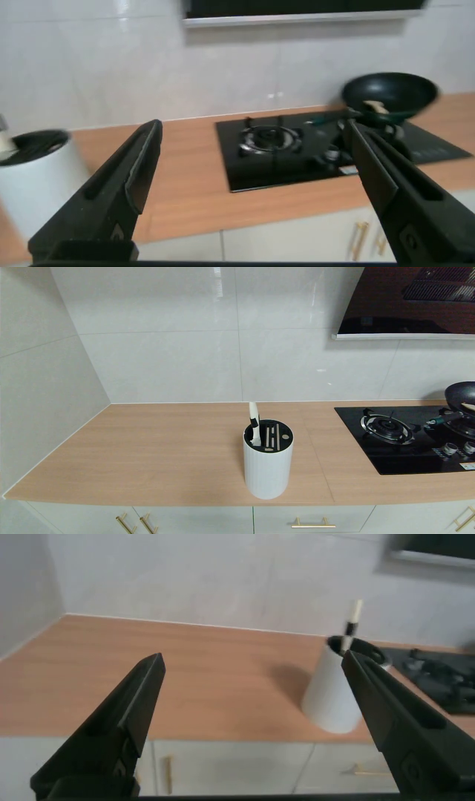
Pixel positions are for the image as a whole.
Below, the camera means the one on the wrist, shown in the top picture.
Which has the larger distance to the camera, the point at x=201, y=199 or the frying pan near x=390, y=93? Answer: The frying pan near x=390, y=93 is further away.
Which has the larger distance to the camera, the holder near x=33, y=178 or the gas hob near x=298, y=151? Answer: The gas hob is further away.
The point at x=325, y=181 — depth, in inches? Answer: 25.9 inches, roughly.
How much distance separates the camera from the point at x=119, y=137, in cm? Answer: Close to 90.4 centimeters.
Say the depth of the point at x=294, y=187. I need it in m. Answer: It's roughly 0.635 meters from the lens.
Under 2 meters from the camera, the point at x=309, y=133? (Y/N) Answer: Y.
